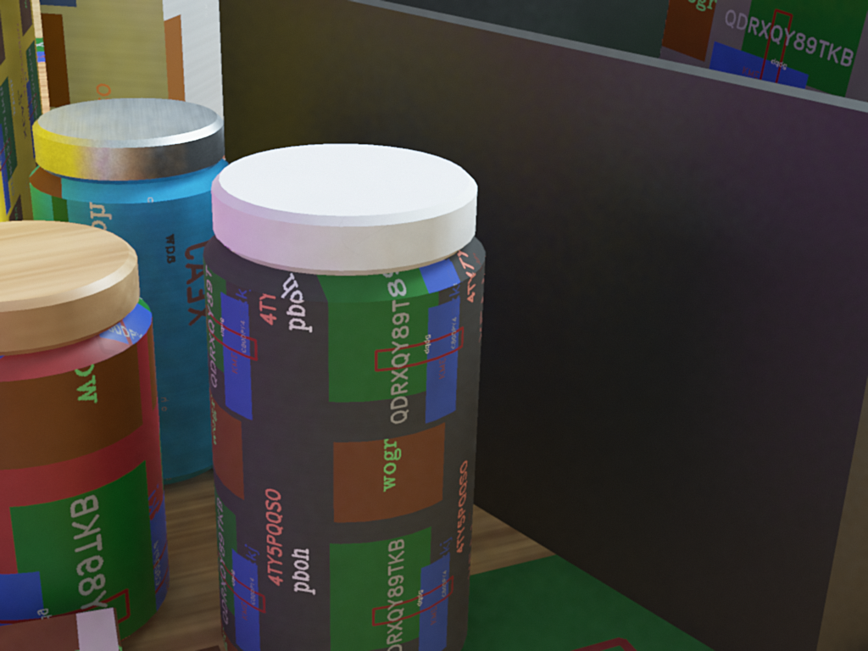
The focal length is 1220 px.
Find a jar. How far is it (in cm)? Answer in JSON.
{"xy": [343, 397], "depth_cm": 30.0}
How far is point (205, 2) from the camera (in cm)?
57.0
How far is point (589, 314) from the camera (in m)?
0.38
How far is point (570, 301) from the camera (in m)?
0.38
